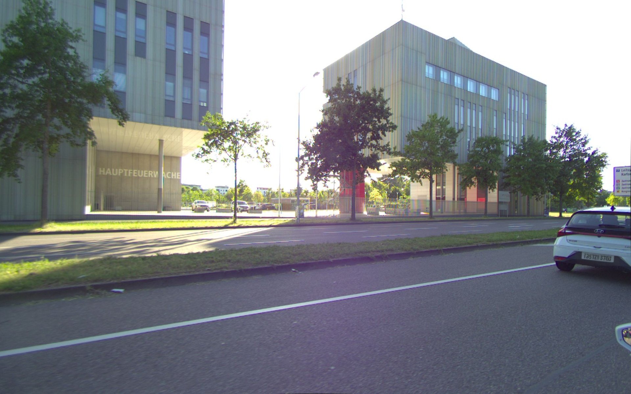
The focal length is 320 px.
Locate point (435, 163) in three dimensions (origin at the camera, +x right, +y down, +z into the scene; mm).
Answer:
(11560, -3379, 31789)

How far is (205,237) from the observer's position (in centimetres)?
1215

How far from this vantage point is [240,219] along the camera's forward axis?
79.4 feet

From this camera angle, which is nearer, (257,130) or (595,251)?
(595,251)

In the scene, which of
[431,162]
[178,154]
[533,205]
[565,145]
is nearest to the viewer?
[431,162]

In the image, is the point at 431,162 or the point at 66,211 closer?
the point at 66,211

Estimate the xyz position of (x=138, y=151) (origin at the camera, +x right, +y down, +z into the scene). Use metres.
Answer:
(-22.46, -5.76, 40.47)

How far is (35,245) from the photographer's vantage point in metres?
10.00

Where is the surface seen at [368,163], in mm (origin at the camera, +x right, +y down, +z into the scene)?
(4730, -3280, 30256)

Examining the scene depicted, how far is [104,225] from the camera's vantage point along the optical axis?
17037 mm

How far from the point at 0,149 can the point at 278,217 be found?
17119 mm

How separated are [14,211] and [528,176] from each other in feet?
175

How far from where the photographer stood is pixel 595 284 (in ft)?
19.2

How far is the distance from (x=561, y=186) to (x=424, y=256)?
5207cm

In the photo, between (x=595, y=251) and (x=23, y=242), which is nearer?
(x=595, y=251)

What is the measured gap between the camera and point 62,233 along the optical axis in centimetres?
1431

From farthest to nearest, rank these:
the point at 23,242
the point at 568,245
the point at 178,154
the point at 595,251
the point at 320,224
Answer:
the point at 178,154 → the point at 320,224 → the point at 23,242 → the point at 568,245 → the point at 595,251

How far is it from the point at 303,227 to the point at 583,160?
47928 millimetres

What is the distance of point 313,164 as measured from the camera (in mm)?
27645

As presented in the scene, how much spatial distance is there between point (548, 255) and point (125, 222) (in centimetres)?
2074

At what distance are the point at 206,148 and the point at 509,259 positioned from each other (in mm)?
19228

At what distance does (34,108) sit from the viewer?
15974 millimetres

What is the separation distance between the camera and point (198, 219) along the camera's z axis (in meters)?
22.8
